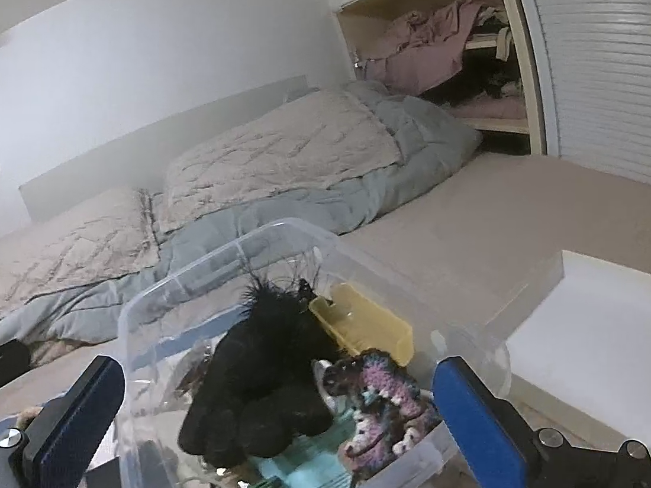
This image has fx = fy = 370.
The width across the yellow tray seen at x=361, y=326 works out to 5 centimeters.
